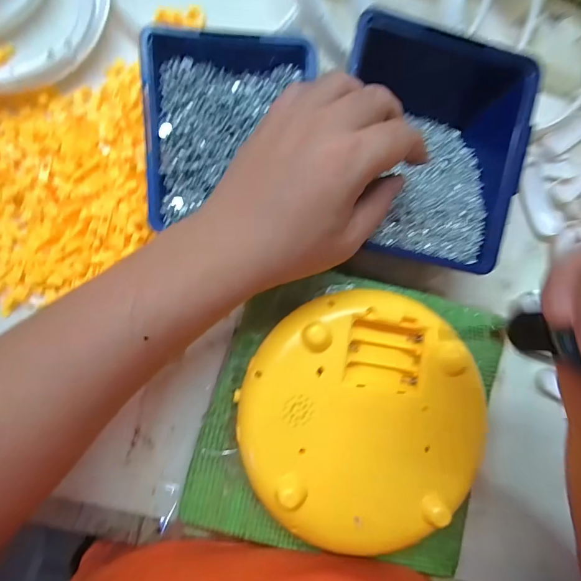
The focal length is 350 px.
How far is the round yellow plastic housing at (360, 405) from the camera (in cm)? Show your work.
Opposite edges: (360, 288), (360, 555)
Physical size ≈ 19.6 cm
Size in the image = 555 − 288 = 267 px
Depth = focal length × physical size / size in the image = 350 × 19.6 / 267 = 25.7 cm
